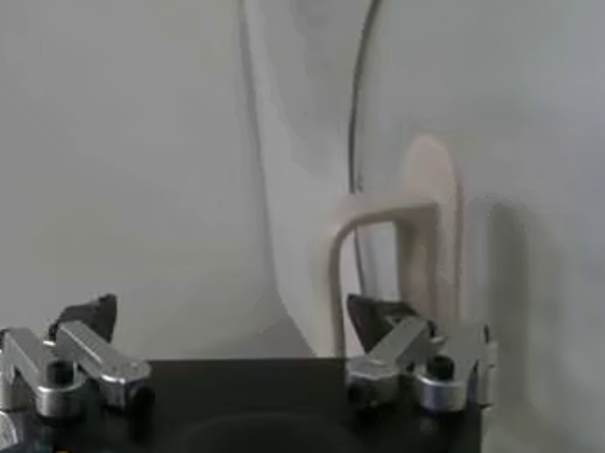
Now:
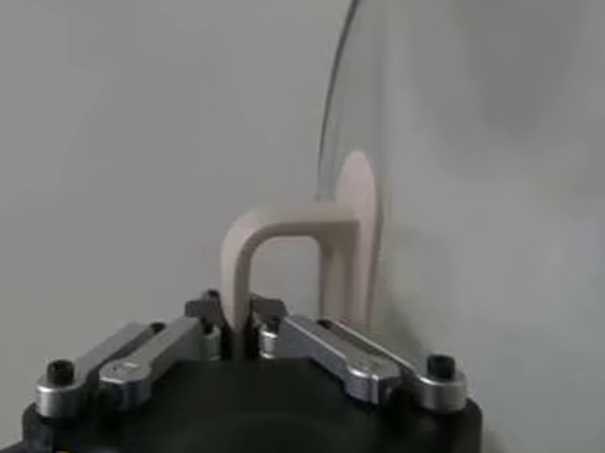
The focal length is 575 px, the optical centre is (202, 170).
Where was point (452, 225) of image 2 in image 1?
[312, 219]
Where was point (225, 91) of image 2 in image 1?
[102, 104]
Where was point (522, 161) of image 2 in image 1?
[348, 151]
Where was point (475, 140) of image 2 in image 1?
[317, 134]
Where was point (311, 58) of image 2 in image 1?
[185, 66]
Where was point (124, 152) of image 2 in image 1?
[4, 173]
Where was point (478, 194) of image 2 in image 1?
[325, 186]
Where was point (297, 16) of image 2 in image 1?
[167, 26]
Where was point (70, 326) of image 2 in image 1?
out of view
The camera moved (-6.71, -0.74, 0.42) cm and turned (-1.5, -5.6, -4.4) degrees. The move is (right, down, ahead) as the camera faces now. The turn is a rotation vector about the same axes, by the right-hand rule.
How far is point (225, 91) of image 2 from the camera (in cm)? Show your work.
Same point in image 1: (102, 104)
Lens distortion: small
Corrected for the turn = (102, 104) rotated by (1.5, 5.6, 4.4) degrees = (165, 84)
Parallax in x = 165 - 225 = -60 px
Pixels from centre = 165 - 202 = -37 px
Depth = (focal length * move right - pixels from centre * move ahead) / parallax = (575 * (-6.71) - (-37) * 0.42) / (-60) = (-3858.25 - (-15.54)) / (-60) = -3842.71 / (-60) = 64.0 cm
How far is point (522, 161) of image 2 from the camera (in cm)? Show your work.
Same point in image 1: (348, 151)
Lens distortion: small
Corrected for the turn = (348, 151) rotated by (1.5, 5.6, 4.4) degrees = (411, 149)
Parallax in x = 411 - 522 = -111 px
Pixels from centre = 411 - 202 = 209 px
Depth = (focal length * move right - pixels from centre * move ahead) / parallax = (575 * (-6.71) - 209 * 0.42) / (-111) = (-3858.25 - 87.78) / (-111) = -3946.03 / (-111) = 35.5 cm
